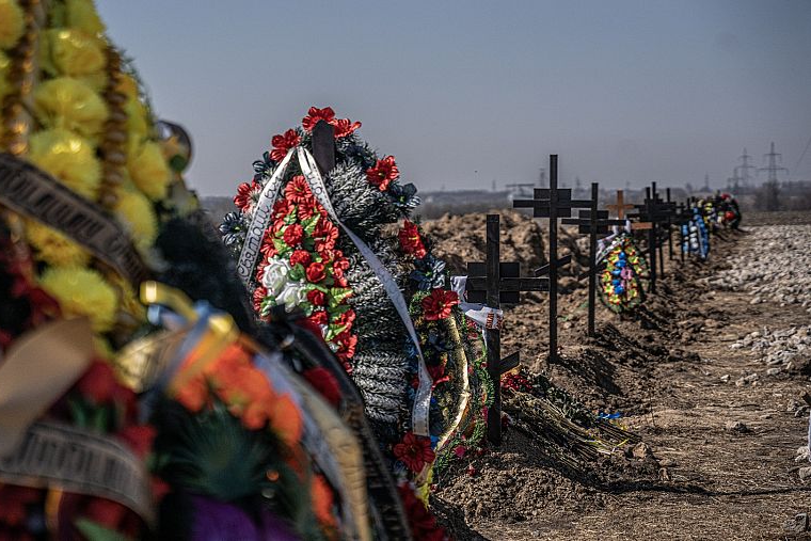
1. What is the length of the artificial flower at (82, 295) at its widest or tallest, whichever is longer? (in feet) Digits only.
0.4
